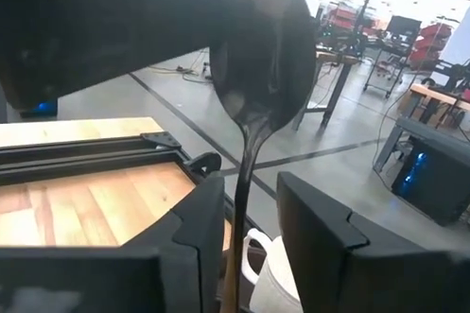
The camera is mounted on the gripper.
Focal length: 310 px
Question: Would `dist(the thin handle @ column 256, row 235) < dist(the spoon @ column 263, row 58)` evaluate to true, with dist measured from the camera?
[A] yes [B] no
Answer: [B]

Question: Compared with the thin handle @ column 256, row 235, does the spoon @ column 263, row 58 need the focus ring turned more toward minimum focus?
[A] no [B] yes
Answer: [B]

Question: Which of the spoon @ column 263, row 58 or the thin handle @ column 256, row 235 has the larger y coordinate if y increases downward in the image?
[A] the spoon [B] the thin handle
Answer: [B]

Question: In standard image coordinates, where y grows downward, which of the thin handle @ column 256, row 235 or the spoon @ column 263, row 58 has the smaller y value?
[A] the thin handle [B] the spoon
Answer: [B]

